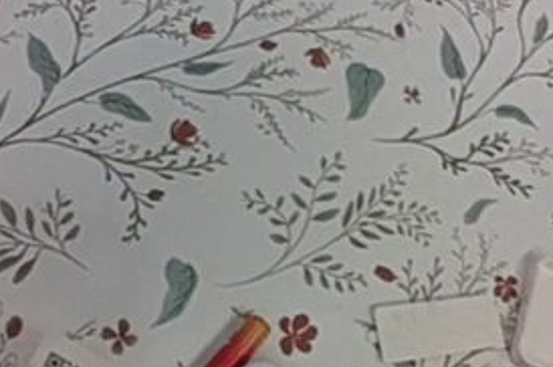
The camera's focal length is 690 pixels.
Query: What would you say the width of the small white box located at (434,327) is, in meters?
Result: 0.023
